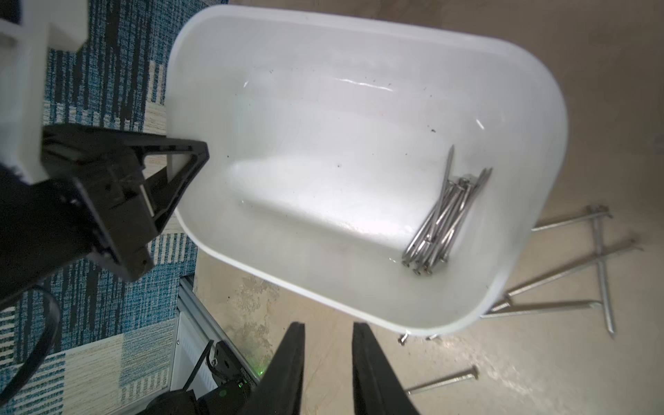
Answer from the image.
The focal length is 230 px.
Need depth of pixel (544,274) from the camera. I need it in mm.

159mm

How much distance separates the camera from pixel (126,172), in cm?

12.2cm

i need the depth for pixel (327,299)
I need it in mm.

169mm

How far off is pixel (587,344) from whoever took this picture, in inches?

5.8in

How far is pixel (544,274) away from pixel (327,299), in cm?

15.0cm

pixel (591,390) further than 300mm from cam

no

